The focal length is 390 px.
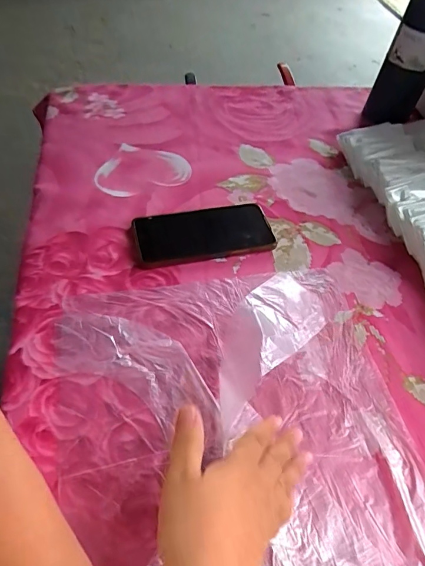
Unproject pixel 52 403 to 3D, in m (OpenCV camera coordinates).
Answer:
(-0.139, 0.105, 0.341)

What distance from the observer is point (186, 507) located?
0.728 ft

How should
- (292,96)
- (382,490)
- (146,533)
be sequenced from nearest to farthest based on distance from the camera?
(146,533) < (382,490) < (292,96)

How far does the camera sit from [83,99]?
1.943 ft

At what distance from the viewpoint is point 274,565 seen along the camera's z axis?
283 millimetres

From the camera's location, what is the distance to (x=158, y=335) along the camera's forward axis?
1.274ft

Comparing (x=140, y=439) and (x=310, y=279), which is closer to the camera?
(x=140, y=439)

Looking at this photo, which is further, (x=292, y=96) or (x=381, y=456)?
(x=292, y=96)

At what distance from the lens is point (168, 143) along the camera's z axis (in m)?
0.565

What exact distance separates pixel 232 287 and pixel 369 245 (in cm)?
19.1

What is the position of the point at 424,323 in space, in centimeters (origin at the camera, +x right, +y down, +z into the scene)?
(23.0, 4.4, 42.8)

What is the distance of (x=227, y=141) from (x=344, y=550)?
19.51 inches

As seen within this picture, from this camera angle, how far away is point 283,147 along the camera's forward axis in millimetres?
582

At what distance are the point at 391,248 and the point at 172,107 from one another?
1.239 ft

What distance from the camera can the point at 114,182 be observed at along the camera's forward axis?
512 mm

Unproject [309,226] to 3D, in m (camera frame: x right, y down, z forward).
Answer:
(0.122, -0.071, 0.498)

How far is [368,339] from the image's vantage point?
409 millimetres

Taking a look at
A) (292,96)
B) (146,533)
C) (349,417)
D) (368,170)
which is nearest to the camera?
(146,533)

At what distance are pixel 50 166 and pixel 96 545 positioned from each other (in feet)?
1.484

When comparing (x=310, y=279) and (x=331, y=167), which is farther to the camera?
(x=331, y=167)

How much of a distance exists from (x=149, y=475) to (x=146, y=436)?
30 mm

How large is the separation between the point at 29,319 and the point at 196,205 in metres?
0.237

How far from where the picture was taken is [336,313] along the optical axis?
1.391ft
